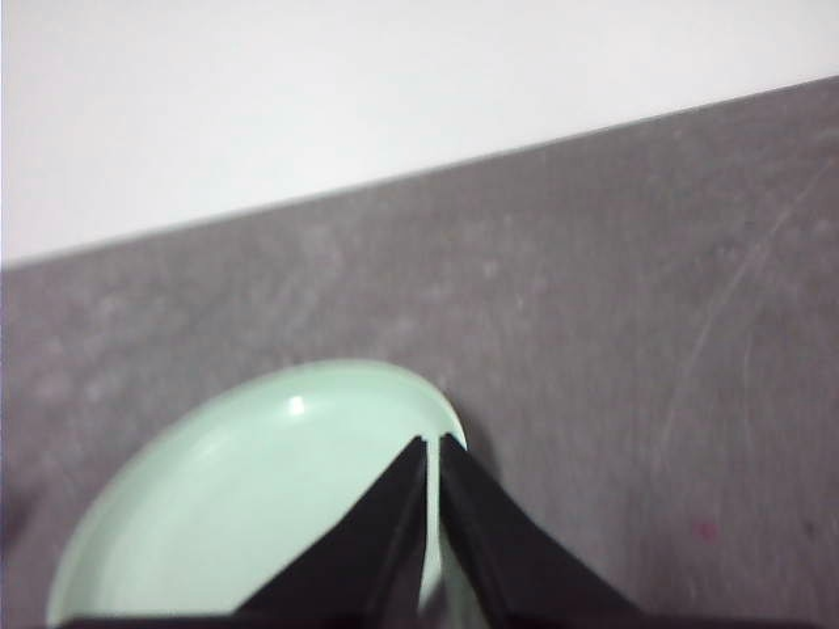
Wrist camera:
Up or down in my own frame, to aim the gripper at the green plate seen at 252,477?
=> Down.
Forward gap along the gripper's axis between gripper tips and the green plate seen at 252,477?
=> 0.173 m.
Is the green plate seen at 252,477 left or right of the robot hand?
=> Left.
